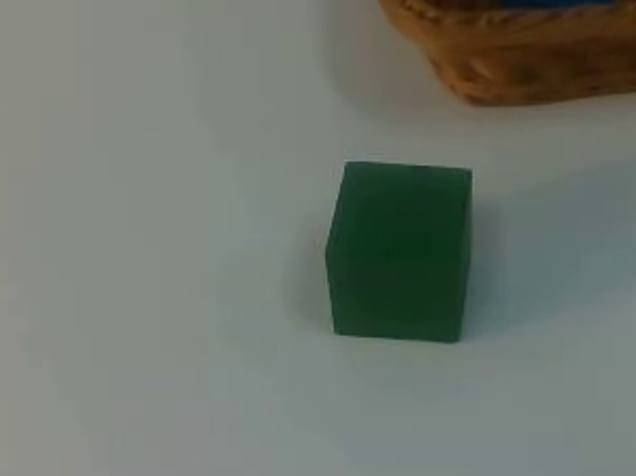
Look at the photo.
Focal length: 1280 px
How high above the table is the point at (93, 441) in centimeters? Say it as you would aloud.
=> Zero centimetres.
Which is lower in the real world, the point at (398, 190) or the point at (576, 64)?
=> The point at (576, 64).
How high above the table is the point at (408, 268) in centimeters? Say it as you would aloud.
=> Four centimetres.
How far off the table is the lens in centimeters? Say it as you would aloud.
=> Forty centimetres.
